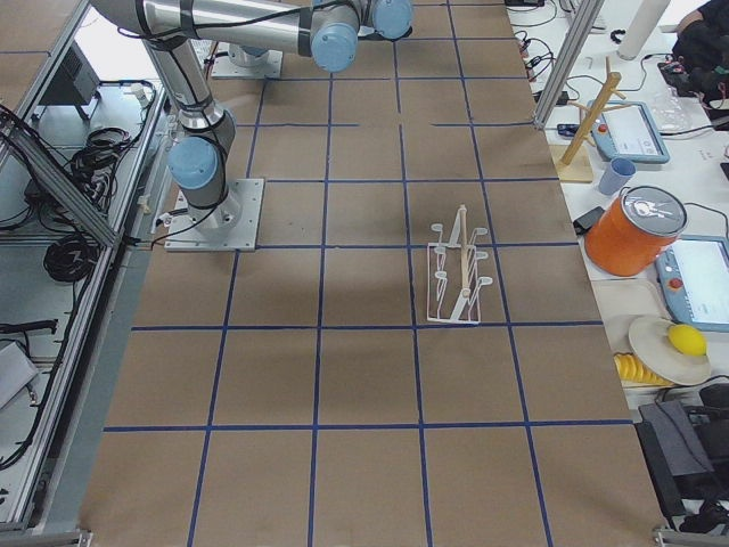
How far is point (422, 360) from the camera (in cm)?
101.7
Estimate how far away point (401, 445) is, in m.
0.93
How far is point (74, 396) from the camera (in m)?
1.77
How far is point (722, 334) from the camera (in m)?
1.12
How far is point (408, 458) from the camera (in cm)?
91.0
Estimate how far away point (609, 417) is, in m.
0.95
